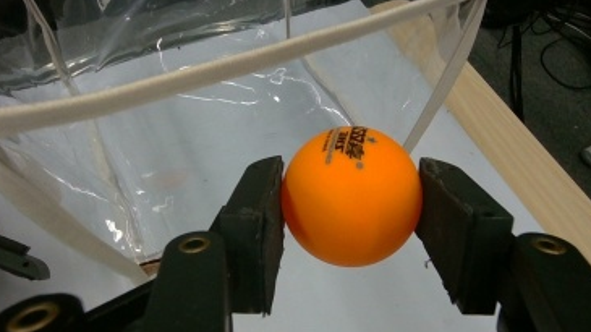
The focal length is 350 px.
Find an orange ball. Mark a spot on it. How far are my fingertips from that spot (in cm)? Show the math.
Where the fingertips would meet: at (349, 185), depth ~ 11.2 cm
Orange ball: at (352, 190), depth ~ 7.2 cm
Ahead = object depth - fingertip depth = 7.2 - 11.2 = -4.0 cm
Right of the fingertips ~ -0.3 cm
Down from the fingertips ~ -0.1 cm
Total distance = sqrt(ahead**2 + right**2 + down**2) = sqrt((-4.0)**2 + (-0.3)**2 + (-0.1)**2) = 4.0 cm
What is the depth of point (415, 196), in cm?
8.1
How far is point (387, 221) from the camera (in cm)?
7.5
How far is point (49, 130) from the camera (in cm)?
32.9
